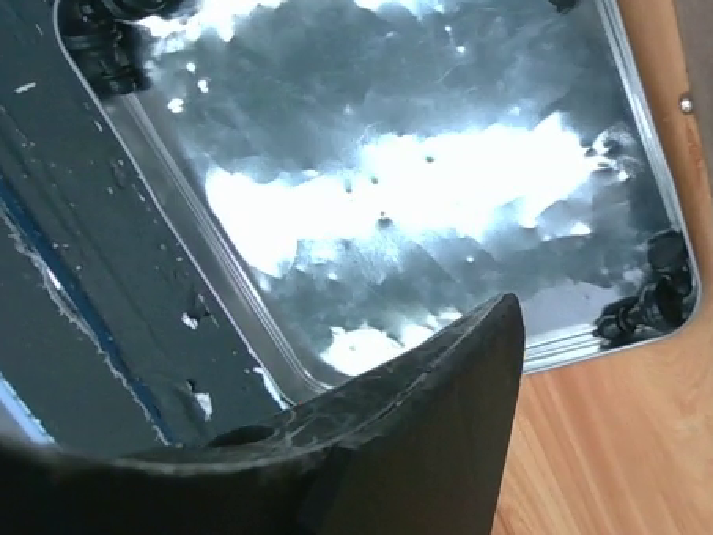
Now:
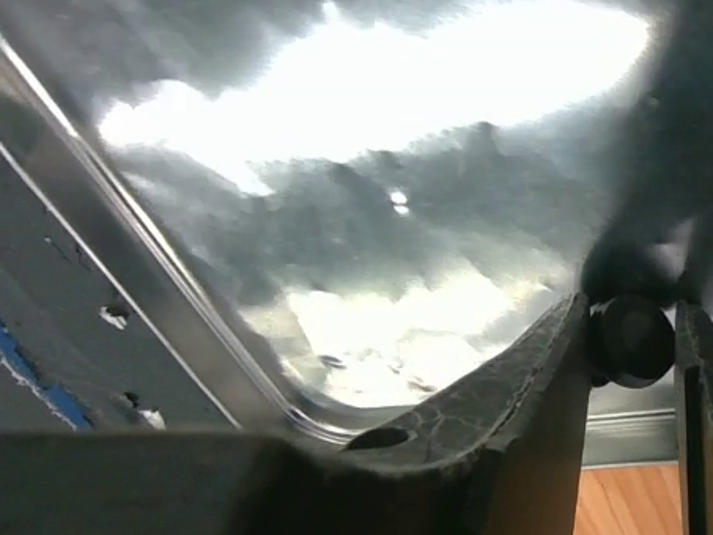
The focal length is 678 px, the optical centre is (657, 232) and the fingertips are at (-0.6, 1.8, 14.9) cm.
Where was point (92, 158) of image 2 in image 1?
[200, 208]
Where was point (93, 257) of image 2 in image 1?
[195, 275]
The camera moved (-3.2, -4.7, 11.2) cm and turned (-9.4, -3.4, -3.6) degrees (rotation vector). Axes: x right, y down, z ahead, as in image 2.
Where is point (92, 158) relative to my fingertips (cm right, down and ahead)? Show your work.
In image 1: (200, 208)
Lens distortion: small
With the camera's turn undone = (200, 208) rotated by (9.4, 3.4, 3.6) degrees = (253, 71)
Parallax in x = 253 - 92 = 161 px
Pixels from centre = 253 - 657 = -404 px
Depth = (focal length * move right - pixels from centre * move ahead) / parallax = (678 * (-3.2) - (-404) * 11.2) / 161 = (-2169.6 - (-4524.8)) / 161 = 2355.2 / 161 = 14.6 cm
Right of the camera = (x - centre x) * depth / focal length = (92 - 657) * 14.6 / 678 = -12.2 cm
Down from the camera = (y - centre y) * depth / focal length = (158 - 232) * 14.6 / 678 = -1.6 cm
From the fingertips = (right, down, depth) - fingertips = (-12.2, -1.6, 14.6) - (-0.6, 1.8, 14.9) = (-11.6, -3.4, -0.3) cm
Between the fingers? no
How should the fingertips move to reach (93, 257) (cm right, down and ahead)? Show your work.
In image 1: (195, 275)
Lens distortion: small
With the camera's turn undone = (195, 275) rotated by (9.4, 3.4, 3.6) degrees = (251, 137)
Parallax in x = 251 - 93 = 158 px
Pixels from centre = 251 - 657 = -406 px
Depth = (focal length * move right - pixels from centre * move ahead) / parallax = (678 * (-3.2) - (-406) * 11.2) / 158 = (-2169.6 - (-4547.2)) / 158 = 2377.6 / 158 = 15.0 cm
Right of the camera = (x - centre x) * depth / focal length = (93 - 657) * 15.0 / 678 = -12.5 cm
Down from the camera = (y - centre y) * depth / focal length = (257 - 232) * 15.0 / 678 = 0.6 cm
From the fingertips = (right, down, depth) - fingertips = (-12.5, 0.6, 15.0) - (-0.6, 1.8, 14.9) = (-11.9, -1.2, 0.1) cm
Between the fingers? no
